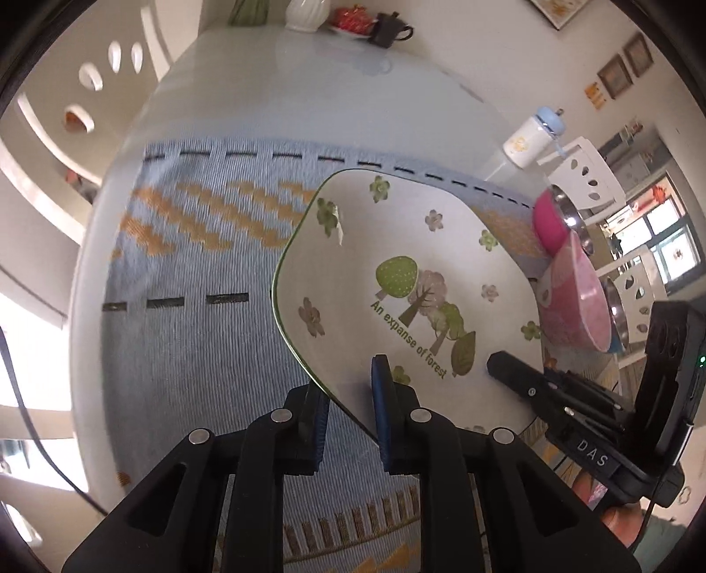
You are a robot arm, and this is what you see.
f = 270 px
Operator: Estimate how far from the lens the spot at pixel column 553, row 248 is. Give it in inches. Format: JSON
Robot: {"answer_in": 11.5}
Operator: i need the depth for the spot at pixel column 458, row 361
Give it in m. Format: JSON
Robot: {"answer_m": 0.164}
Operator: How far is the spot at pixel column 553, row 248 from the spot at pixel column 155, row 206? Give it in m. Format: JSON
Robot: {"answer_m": 0.442}
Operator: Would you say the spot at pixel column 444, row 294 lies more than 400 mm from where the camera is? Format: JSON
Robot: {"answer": false}
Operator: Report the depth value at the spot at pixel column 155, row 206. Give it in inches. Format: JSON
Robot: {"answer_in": 5.9}
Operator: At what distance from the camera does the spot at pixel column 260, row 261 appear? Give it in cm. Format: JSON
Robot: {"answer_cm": 16.6}
